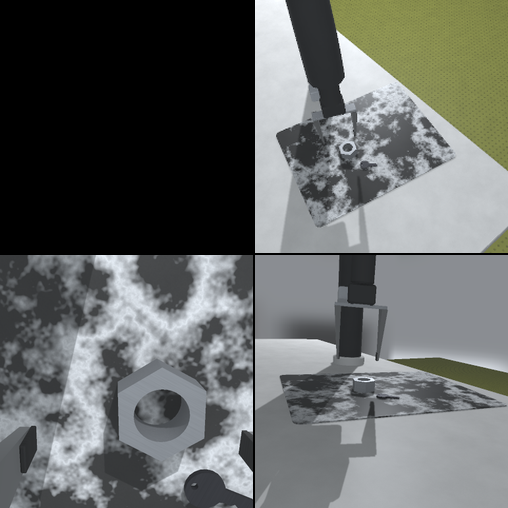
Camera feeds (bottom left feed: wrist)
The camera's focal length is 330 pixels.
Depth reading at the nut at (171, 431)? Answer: 15.8 cm.
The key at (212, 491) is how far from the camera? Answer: 17.6 cm.
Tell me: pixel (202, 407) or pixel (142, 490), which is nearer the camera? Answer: Pixel (202, 407).
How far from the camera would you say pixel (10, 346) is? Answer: 15.7 cm.
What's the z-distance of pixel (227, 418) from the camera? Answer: 17.0 cm.
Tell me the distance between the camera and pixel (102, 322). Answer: 15.6 cm.
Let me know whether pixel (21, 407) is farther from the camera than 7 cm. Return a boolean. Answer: True
